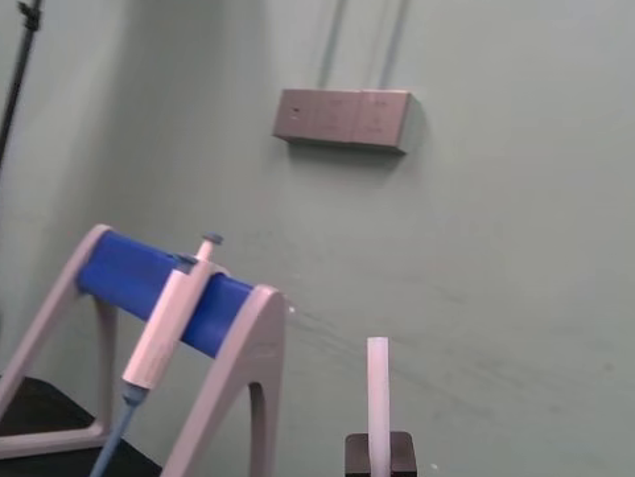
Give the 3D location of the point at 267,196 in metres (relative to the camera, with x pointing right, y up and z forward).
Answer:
(-0.092, 0.078, 0.975)

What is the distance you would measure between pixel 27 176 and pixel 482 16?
138.8 cm

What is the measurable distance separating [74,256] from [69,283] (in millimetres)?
32

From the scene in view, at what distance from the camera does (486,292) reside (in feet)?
2.282

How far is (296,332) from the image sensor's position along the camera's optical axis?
886 millimetres

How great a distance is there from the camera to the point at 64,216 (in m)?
1.428

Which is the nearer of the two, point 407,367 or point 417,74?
point 407,367

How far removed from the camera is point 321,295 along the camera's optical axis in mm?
866

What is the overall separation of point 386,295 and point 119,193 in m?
0.779

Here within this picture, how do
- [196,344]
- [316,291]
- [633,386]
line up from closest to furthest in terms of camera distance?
[196,344]
[633,386]
[316,291]

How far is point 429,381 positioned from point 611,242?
0.303 meters

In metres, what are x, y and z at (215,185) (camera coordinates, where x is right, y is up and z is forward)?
(-0.204, 0.106, 1.067)

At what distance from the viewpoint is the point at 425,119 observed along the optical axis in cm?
79.3

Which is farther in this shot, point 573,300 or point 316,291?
point 316,291

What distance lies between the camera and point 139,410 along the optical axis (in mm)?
1105

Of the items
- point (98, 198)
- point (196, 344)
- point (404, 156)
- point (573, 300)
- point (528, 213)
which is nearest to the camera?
point (196, 344)

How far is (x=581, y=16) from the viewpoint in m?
0.672

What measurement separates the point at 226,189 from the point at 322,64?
1.002ft

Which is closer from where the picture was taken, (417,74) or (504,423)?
(504,423)

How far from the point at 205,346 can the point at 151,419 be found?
731mm

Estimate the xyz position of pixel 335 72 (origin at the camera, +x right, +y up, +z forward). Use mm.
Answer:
(33, 289, 916)

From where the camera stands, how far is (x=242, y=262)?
990 mm

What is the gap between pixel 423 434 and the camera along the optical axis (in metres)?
0.718
